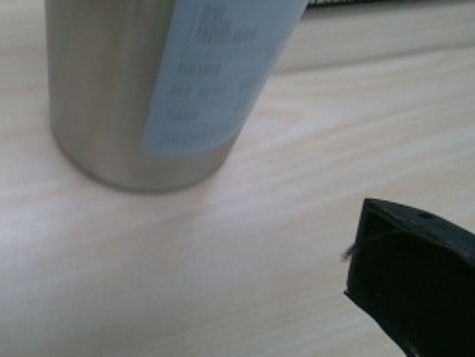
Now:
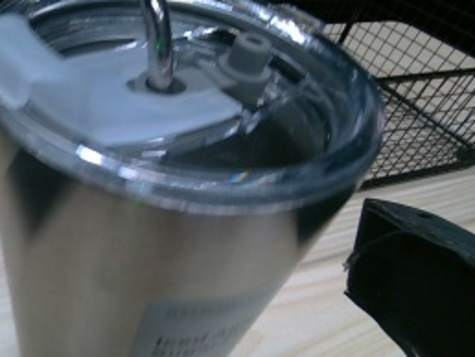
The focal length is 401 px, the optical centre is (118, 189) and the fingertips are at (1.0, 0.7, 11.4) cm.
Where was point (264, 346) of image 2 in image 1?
[304, 123]
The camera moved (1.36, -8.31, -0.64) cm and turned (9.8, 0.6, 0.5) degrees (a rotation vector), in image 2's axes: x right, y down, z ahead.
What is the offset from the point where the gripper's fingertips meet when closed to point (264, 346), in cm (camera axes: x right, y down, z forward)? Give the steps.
Match in image 1: (304, 123)
Lens distortion: small
Corrected for the turn = (304, 123) rotated by (-9.8, -0.6, -0.5) degrees = (296, 191)
Parallax in y = 191 - 346 = -155 px
Pixels from centre = 191 - 189 = 2 px
Depth = (focal length * move down - pixels from centre * move ahead) / parallax = (401 * (-8.31) - 2 * (-0.64)) / (-155) = (-3332.31 - (-1.28)) / (-155) = -3331.03 / (-155) = 21.5 cm
Right of the camera = (x - centre x) * depth / focal length = (264 - 118) * 21.5 / 401 = 7.8 cm
Down from the camera = (y - centre y) * depth / focal length = (346 - 189) * 21.5 / 401 = 8.4 cm
Offset = (right, down, depth) - fingertips = (7.8, 8.4, 21.5) - (1.0, 0.7, 11.4) = (6.8, 7.7, 10.1) cm
Between the fingers? no
